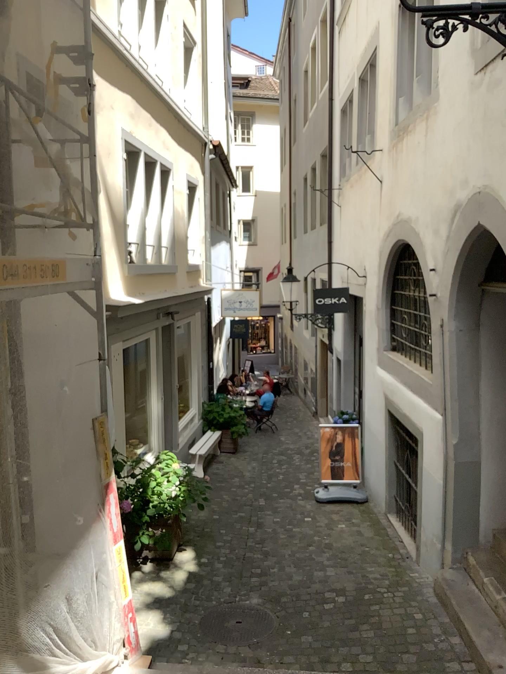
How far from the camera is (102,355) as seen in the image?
13.1 feet

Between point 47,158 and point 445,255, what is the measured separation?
3298mm

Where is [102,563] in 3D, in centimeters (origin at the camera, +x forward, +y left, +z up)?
(374, 101, -153)

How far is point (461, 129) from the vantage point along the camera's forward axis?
14.7ft

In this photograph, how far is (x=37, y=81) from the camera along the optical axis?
2.80 metres

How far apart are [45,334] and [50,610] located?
1422mm

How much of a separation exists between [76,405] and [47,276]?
2.97 feet

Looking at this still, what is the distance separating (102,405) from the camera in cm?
402

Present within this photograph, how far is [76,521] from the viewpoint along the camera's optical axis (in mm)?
3377

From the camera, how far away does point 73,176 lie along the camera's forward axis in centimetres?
322

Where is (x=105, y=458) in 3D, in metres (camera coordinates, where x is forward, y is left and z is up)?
(4.04, 1.08, -0.89)

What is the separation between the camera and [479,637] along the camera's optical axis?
4242 millimetres

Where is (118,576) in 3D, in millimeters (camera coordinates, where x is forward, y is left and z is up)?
(4141, 1005, -1794)

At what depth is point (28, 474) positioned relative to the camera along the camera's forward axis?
262cm

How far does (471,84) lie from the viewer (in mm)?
4238

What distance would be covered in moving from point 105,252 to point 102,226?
0.18 m
